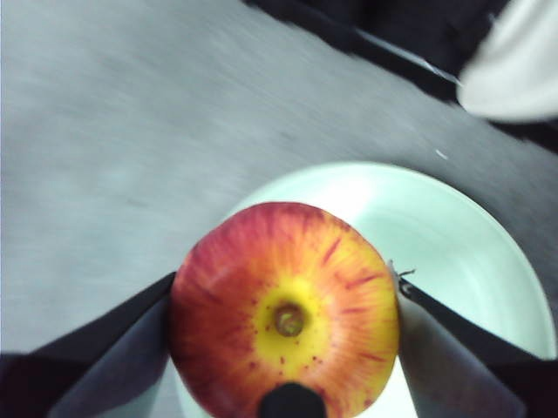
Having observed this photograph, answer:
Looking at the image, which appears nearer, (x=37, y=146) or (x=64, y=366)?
(x=64, y=366)

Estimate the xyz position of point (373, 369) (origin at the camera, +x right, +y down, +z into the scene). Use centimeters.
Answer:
(2.4, 4.4, 10.6)

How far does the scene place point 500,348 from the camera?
86 mm

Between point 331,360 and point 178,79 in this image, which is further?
point 178,79

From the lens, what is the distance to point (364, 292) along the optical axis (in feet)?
0.356

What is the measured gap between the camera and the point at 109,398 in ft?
0.282

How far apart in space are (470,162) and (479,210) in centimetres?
3.6

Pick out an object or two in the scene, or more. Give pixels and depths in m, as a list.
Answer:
- green plate (453,235): 0.238 m
- grey counter (112,148): 0.314 m
- apple (286,317): 0.106 m

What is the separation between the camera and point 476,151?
25.2cm

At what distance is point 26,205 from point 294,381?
30.5 cm

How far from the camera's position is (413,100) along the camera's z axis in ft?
0.885

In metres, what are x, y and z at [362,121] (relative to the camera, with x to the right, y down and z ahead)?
(0.053, -0.060, 0.274)

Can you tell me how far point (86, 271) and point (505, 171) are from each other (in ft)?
0.968

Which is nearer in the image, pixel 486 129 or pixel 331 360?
pixel 331 360

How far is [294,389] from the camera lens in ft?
0.256

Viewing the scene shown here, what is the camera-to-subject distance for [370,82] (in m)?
0.280

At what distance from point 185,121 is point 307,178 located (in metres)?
0.119

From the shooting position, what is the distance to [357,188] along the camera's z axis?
24.7cm
